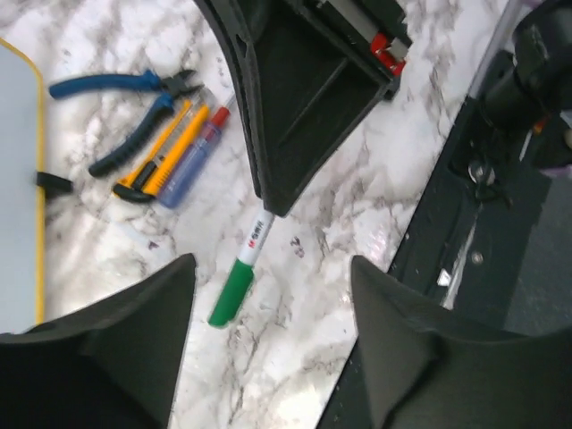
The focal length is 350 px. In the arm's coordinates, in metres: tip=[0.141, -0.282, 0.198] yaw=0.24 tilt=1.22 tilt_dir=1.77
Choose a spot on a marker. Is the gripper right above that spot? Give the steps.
Marker: at (243, 268)
Spot straight below the gripper: (260, 307)
Offset right in the picture ≈ -0.013 m
Offset up in the picture ≈ 0.006 m
Picture right, in the arm's axes = (cos(yaw), sin(yaw)) = (cos(0.24), sin(0.24)) = (0.971, 0.238)
Picture up, in the arm's axes = (-sin(yaw), cos(yaw)) = (-0.238, 0.971)
Move = offset right × picture right + offset up × picture up = -0.013 × (0.971, 0.238) + 0.006 × (-0.238, 0.971) = (-0.014, 0.003) m
New position = tip + move = (0.141, -0.282) + (-0.014, 0.003) = (0.127, -0.279) m
Distance to move = √((-0.014)² + 0.003²) = 0.014 m
Lined up (within 0.02 m)? 0.014 < 0.02, so yes
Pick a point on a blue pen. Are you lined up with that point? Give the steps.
Blue pen: at (197, 152)
Spot straight below the gripper: (260, 307)
Offset right in the picture ≈ -0.066 m
Offset up in the picture ≈ 0.147 m
Picture right, in the arm's axes = (cos(yaw), sin(yaw)) = (cos(0.24), sin(0.24)) = (0.971, 0.238)
Picture up, in the arm's axes = (-sin(yaw), cos(yaw)) = (-0.238, 0.971)
Move = offset right × picture right + offset up × picture up = -0.066 × (0.971, 0.238) + 0.147 × (-0.238, 0.971) = (-0.099, 0.127) m
New position = tip + move = (0.141, -0.282) + (-0.099, 0.127) = (0.042, -0.155) m
Distance to move = √((-0.099)² + 0.127²) = 0.161 m
Lined up (within 0.02 m)? 0.161 ≥ 0.02, so no
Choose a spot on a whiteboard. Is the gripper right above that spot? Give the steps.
Whiteboard: at (18, 179)
Spot straight below the gripper: (260, 307)
Offset right in the picture ≈ -0.208 m
Offset up in the picture ≈ 0.100 m
Picture right, in the arm's axes = (cos(yaw), sin(yaw)) = (cos(0.24), sin(0.24)) = (0.971, 0.238)
Picture up, in the arm's axes = (-sin(yaw), cos(yaw)) = (-0.238, 0.971)
Move = offset right × picture right + offset up × picture up = -0.208 × (0.971, 0.238) + 0.100 × (-0.238, 0.971) = (-0.226, 0.048) m
New position = tip + move = (0.141, -0.282) + (-0.226, 0.048) = (-0.085, -0.234) m
Distance to move = √((-0.226)² + 0.048²) = 0.231 m
Lined up (within 0.02 m)? 0.231 ≥ 0.02, so no
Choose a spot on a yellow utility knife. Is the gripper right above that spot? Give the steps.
Yellow utility knife: at (165, 147)
Spot straight below the gripper: (260, 307)
Offset right in the picture ≈ -0.098 m
Offset up in the picture ≈ 0.152 m
Picture right, in the arm's axes = (cos(yaw), sin(yaw)) = (cos(0.24), sin(0.24)) = (0.971, 0.238)
Picture up, in the arm's axes = (-sin(yaw), cos(yaw)) = (-0.238, 0.971)
Move = offset right × picture right + offset up × picture up = -0.098 × (0.971, 0.238) + 0.152 × (-0.238, 0.971) = (-0.131, 0.124) m
New position = tip + move = (0.141, -0.282) + (-0.131, 0.124) = (0.010, -0.158) m
Distance to move = √((-0.131)² + 0.124²) = 0.180 m
Lined up (within 0.02 m)? 0.180 ≥ 0.02, so no
